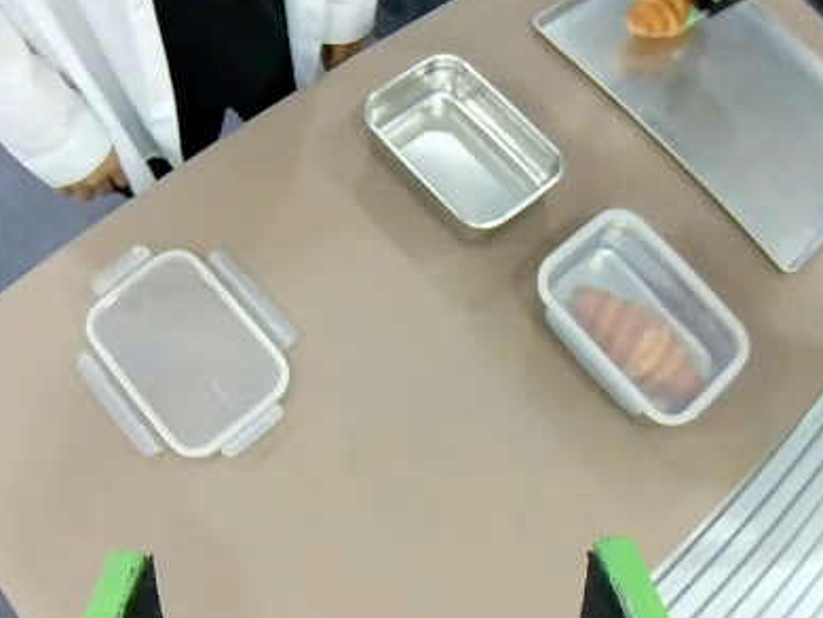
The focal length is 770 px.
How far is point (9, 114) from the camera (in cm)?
60.3
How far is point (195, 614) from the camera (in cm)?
62.3
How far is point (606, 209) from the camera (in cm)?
75.2
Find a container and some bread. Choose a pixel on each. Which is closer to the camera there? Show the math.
Container: at (480, 161), depth ≈ 76.0 cm
Bread: at (638, 340), depth ≈ 66.7 cm
Depths: 66.7 < 76.0
Closer to the camera: bread
